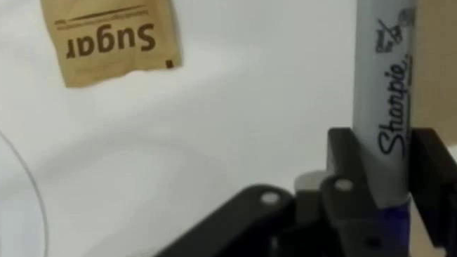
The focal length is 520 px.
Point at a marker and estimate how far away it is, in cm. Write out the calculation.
Location: (385, 63)
Endpoints: (354, 85), (410, 87)
Size in the image = √((410 − 354)² + (87 − 85)²) = 56 px
Actual size ≈ 1.7 cm
Distance = focal length × actual size / size in the image = 520 × 1.7 / 56 = 15.8 cm
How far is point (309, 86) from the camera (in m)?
0.270
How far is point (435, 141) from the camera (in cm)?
15.6
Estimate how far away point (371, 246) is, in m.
0.096
